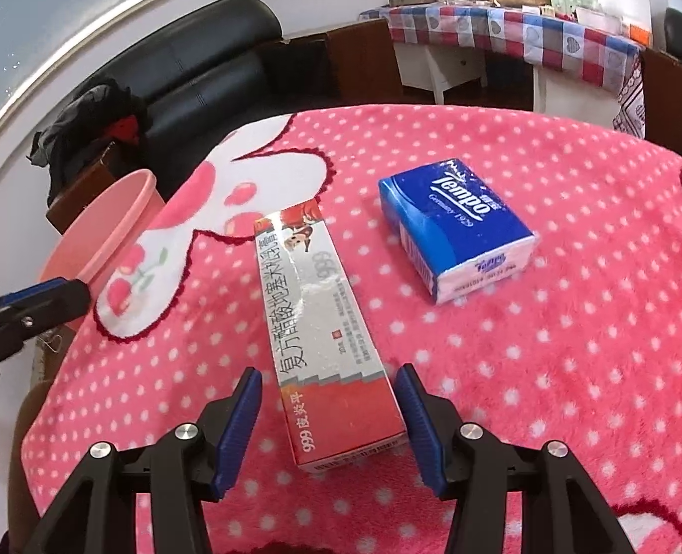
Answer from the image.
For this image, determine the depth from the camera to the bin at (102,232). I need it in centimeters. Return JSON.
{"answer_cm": 36.1}
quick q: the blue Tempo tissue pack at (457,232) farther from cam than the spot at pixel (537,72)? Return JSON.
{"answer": false}
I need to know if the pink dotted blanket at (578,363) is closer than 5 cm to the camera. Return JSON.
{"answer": false}
